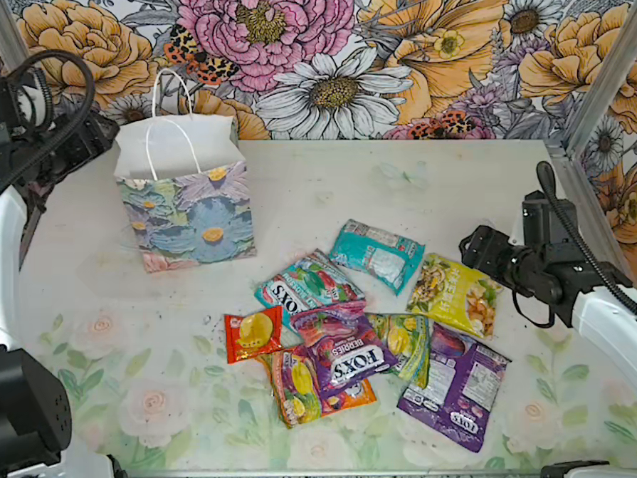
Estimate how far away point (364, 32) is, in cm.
105.7
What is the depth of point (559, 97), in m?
1.19
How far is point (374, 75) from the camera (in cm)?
113.7
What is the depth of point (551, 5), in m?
1.02
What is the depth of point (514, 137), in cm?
127.7
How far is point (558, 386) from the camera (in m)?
0.89
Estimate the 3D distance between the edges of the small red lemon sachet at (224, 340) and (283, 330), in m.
0.10
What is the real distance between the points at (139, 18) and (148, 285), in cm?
50.6
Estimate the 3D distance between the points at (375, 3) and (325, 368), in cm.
66.0
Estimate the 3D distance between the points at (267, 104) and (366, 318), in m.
0.52
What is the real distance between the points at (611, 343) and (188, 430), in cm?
60.8
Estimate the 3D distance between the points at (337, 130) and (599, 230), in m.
0.60
